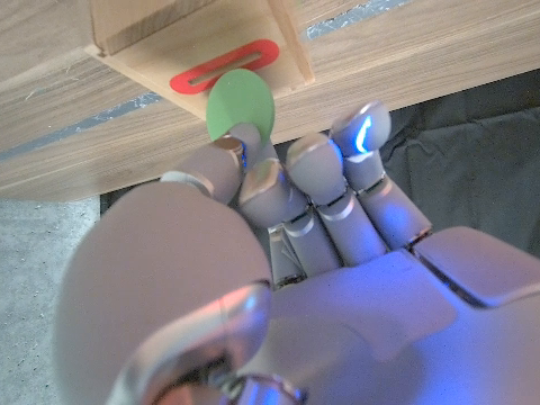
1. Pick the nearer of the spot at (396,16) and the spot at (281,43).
the spot at (281,43)
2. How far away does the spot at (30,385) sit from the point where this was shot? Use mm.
582 millimetres
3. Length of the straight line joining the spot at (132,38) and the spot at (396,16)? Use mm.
249 millimetres
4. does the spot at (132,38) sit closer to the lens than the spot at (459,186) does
yes
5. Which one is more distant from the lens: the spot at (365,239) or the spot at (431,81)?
the spot at (431,81)
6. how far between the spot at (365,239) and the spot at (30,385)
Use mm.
810 millimetres
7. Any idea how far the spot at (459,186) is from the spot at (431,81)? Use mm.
190 millimetres
